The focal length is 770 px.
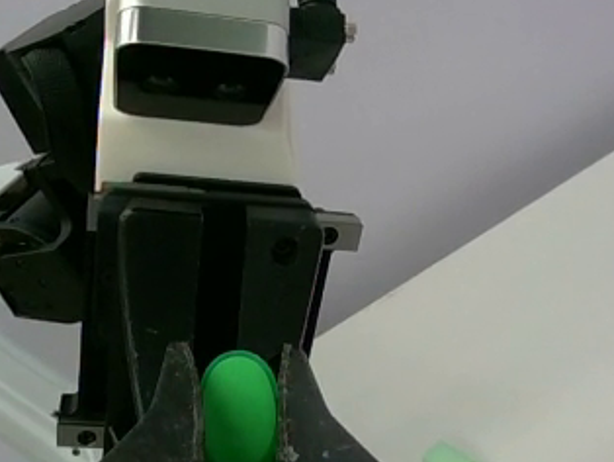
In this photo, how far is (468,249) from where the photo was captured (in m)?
0.818

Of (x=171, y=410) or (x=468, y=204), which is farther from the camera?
(x=468, y=204)

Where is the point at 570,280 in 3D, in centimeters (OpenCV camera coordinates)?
(23.8, 4.6, 70.9)

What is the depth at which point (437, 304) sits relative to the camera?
76.3 centimetres

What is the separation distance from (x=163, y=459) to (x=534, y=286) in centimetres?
67.3

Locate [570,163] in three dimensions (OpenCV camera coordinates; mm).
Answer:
(310, -79, 930)

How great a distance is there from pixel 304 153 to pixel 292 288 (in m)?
0.614

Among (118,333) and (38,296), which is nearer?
(118,333)

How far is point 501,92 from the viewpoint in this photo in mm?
868

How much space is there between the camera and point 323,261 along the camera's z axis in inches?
8.65

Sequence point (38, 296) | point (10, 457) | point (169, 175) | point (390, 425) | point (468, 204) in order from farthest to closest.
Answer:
point (468, 204) → point (10, 457) → point (390, 425) → point (38, 296) → point (169, 175)

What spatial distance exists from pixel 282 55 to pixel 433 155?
0.697 m

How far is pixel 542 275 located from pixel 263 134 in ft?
1.864

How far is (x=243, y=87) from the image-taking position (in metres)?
0.194

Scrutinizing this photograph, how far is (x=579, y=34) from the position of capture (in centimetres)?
87.7

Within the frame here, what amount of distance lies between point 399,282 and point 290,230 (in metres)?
0.711

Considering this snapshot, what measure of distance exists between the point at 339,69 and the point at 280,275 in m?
0.618

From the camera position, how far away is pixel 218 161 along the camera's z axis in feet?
0.710

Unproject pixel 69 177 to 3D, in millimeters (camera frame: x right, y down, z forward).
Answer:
(-89, -20, 281)

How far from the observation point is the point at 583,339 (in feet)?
2.099

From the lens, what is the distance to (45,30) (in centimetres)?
25.8

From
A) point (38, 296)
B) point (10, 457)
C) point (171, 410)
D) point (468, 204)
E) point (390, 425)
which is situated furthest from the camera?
point (468, 204)

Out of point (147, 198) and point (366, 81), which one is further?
point (366, 81)
